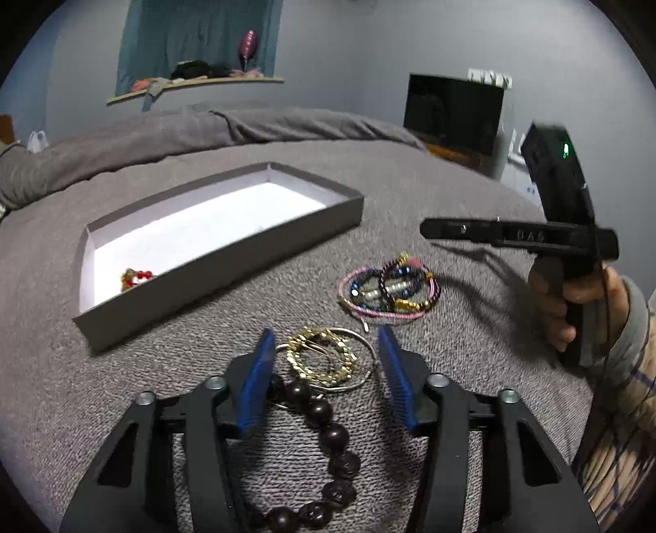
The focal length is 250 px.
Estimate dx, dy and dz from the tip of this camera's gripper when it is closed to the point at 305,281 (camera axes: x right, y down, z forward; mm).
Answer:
(-17, -26, 66)

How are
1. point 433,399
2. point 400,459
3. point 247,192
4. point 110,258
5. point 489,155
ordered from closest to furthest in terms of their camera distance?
point 433,399
point 400,459
point 110,258
point 247,192
point 489,155

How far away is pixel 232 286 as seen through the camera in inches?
7.28

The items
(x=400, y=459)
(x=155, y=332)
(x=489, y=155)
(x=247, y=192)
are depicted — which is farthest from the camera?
(x=489, y=155)

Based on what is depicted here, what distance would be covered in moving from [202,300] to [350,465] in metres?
0.147

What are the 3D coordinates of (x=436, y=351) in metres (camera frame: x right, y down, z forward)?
(0.068, 0.051, 0.144)

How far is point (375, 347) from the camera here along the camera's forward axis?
0.151m

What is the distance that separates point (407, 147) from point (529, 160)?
0.730 meters

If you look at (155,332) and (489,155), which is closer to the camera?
(155,332)

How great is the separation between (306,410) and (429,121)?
1.761m

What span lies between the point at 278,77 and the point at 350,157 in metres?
1.991

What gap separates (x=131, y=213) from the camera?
0.239 metres

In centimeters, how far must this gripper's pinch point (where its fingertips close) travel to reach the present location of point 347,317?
4.2

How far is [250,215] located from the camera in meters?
0.286

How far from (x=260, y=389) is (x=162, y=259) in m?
0.193

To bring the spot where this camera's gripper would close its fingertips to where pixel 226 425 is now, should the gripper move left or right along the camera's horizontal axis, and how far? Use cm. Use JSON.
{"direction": "left", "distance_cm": 3.0}

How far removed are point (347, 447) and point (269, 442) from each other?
0.123 ft

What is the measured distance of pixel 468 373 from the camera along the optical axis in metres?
0.133

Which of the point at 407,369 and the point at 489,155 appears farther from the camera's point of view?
the point at 489,155

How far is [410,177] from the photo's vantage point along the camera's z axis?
47.7 centimetres

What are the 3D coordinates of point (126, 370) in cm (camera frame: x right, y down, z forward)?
(-12.7, 6.2, 11.2)

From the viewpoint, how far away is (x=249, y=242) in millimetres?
180

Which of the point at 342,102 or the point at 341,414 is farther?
the point at 342,102

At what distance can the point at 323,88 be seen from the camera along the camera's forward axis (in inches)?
80.15

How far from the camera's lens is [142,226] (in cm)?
25.6

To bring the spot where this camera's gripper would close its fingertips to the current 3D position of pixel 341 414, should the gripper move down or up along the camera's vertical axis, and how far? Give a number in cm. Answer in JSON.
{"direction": "down", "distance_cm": 3.8}

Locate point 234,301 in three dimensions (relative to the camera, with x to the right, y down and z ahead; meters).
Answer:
(-0.067, 0.022, 0.173)
